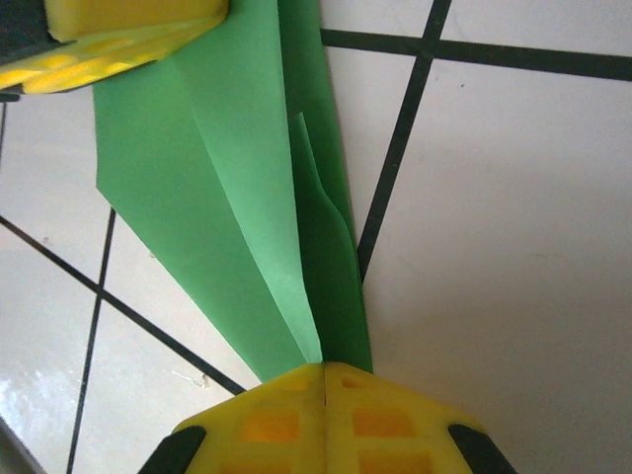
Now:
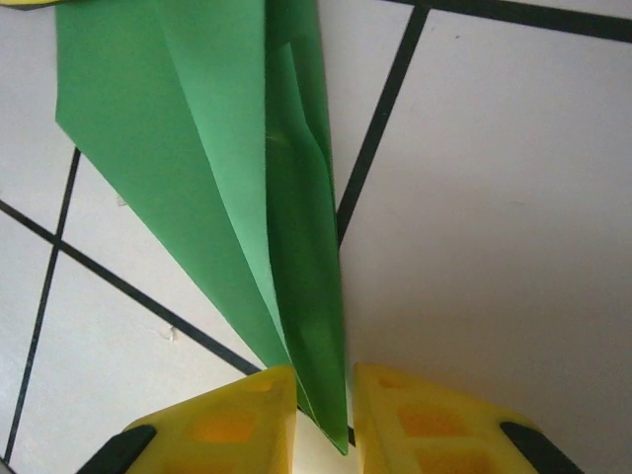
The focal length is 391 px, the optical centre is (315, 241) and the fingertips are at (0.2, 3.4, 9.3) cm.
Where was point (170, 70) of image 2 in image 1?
[198, 141]
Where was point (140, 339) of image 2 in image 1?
[175, 385]
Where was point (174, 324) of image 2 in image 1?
[206, 372]
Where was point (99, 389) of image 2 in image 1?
[141, 431]
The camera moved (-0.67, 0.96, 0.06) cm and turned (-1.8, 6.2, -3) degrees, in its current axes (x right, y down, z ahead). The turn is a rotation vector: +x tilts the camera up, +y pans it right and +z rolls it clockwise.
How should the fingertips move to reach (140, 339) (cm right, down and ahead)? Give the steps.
Match in image 1: (175, 385)
Lens distortion: small
With the camera's turn undone = (175, 385) rotated by (1.8, -6.2, 3) degrees = (120, 369)
Disparity in y = 369 - 339 = 30 px
Pixels from centre = 369 - 241 = 128 px
Depth = (focal length * move down - pixels from centre * move ahead) / disparity = (391 * 0.96 - 128 * 0.06) / 30 = (375.36 - 7.68) / 30 = 367.68 / 30 = 12.3 cm
Right of the camera = (x - centre x) * depth / focal length = (140 - 315) * 12.3 / 391 = -5.5 cm
Down from the camera = (y - centre y) * depth / focal length = (339 - 241) * 12.3 / 391 = 3.1 cm
Offset = (right, down, depth) - fingertips = (-5.5, 3.1, 12.3) - (0.2, 3.4, 9.3) = (-5.7, -0.3, 3.0) cm
Between the fingers? no
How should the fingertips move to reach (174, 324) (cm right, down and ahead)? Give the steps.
Match in image 1: (206, 372)
Lens distortion: small
With the camera's turn undone = (206, 372) rotated by (1.8, -6.2, 3) degrees = (153, 356)
Disparity in y = 356 - 324 = 32 px
Pixels from centre = 356 - 241 = 115 px
Depth = (focal length * move down - pixels from centre * move ahead) / disparity = (391 * 0.96 - 115 * 0.06) / 32 = (375.36 - 6.9) / 32 = 368.46 / 32 = 11.5 cm
Right of the camera = (x - centre x) * depth / focal length = (174 - 315) * 11.5 / 391 = -4.1 cm
Down from the camera = (y - centre y) * depth / focal length = (324 - 241) * 11.5 / 391 = 2.4 cm
Offset = (right, down, depth) - fingertips = (-4.1, 2.4, 11.5) - (0.2, 3.4, 9.3) = (-4.3, -1.0, 2.2) cm
Between the fingers? no
